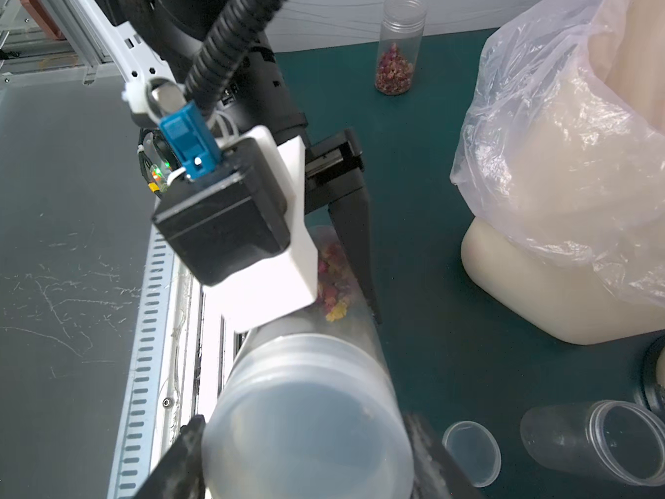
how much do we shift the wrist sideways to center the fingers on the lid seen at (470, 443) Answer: 17.9 centimeters to the right
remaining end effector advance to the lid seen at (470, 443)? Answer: About 16.7 centimeters
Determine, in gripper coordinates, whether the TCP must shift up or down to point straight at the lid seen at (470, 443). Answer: Down
